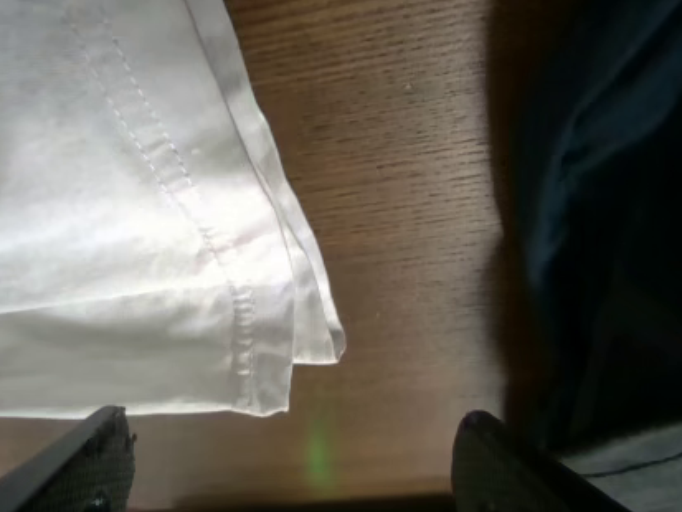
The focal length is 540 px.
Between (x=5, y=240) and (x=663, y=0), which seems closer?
(x=663, y=0)

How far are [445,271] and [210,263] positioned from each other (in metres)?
0.073

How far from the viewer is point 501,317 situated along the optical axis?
0.192 m

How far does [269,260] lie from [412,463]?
0.162m

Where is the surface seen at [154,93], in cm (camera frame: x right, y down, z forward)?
(-4.4, -3.8, 12.2)

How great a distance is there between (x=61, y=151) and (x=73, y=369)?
0.295ft

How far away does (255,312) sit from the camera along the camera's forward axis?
178 millimetres

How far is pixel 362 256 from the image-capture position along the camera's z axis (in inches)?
6.55

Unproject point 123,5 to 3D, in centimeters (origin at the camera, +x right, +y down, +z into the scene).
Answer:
(-4.6, -5.3, 10.8)

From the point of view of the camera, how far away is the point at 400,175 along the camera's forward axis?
0.144 metres

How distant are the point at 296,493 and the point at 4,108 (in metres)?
0.249

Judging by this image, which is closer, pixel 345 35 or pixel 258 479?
pixel 345 35

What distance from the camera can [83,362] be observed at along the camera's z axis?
0.183 metres

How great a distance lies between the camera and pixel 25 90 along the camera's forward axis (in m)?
0.119

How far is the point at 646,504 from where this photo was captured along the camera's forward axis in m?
0.200

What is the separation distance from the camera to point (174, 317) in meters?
0.171

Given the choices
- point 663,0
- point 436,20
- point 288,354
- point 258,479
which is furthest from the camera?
point 258,479

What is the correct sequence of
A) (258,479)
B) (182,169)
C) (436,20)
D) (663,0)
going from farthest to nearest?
(258,479), (182,169), (436,20), (663,0)

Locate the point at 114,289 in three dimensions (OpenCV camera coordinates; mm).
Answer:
(-69, 10, 158)

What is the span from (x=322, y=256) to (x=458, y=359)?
0.076 meters

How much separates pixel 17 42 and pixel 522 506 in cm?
13.1

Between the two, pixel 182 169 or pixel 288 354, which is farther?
pixel 288 354

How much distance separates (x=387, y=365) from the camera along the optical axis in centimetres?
21.1
